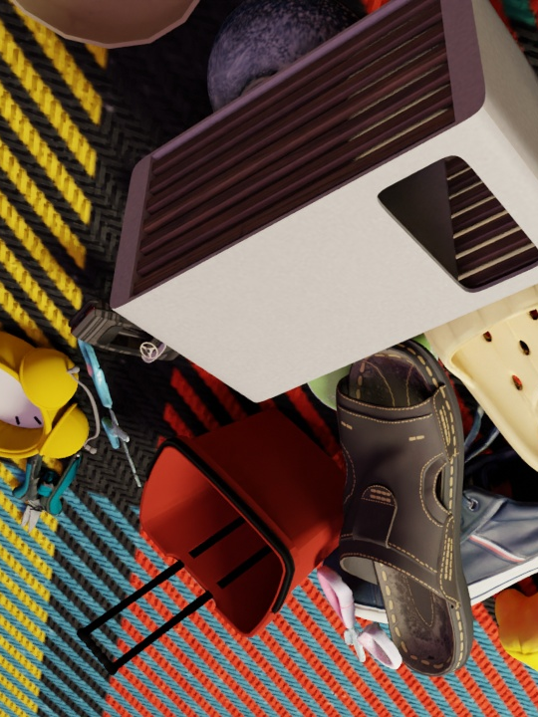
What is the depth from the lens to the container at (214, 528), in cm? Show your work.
Edges: (304, 433), (101, 662)
Real size across the line of sight ≈ 23.3 cm
Size in pixels = √((304 - 101)² + (662 - 433)²) = 306 px
Focal length ≈ 910 px
Depth = focal length · real size / size in pixels = 910 · 23.3 / 306 = 69.3 cm
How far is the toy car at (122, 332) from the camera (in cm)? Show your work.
Edges: (87, 302), (173, 359)
Real size across the line of sight ≈ 7.8 cm
Size in pixels = √((173 - 87)² + (359 - 302)²) = 103 px
Depth = focal length · real size / size in pixels = 910 · 7.8 / 103 = 68.9 cm
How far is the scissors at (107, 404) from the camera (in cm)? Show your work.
Edges: (79, 339), (137, 486)
Real size across the line of sight ≈ 12.9 cm
Size in pixels = √((137 - 79)² + (486 - 339)²) = 158 px
Depth = focal length · real size / size in pixels = 910 · 12.9 / 158 = 74.3 cm
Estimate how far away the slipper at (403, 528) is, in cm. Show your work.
Edges: (407, 341), (420, 673)
Real size across the line of sight ≈ 23.4 cm
Size in pixels = √((420 - 407)² + (673 - 341)²) = 332 px
Depth = focal length · real size / size in pixels = 910 · 23.4 / 332 = 64.1 cm
